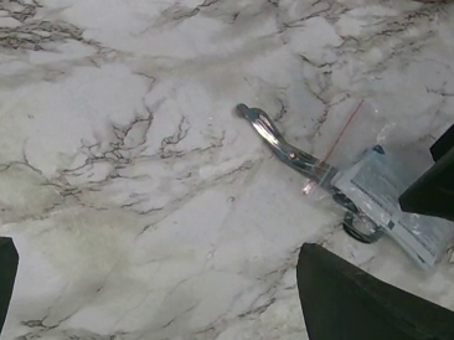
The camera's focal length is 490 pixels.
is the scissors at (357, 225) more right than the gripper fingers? yes
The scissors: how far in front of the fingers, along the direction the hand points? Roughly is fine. 139mm
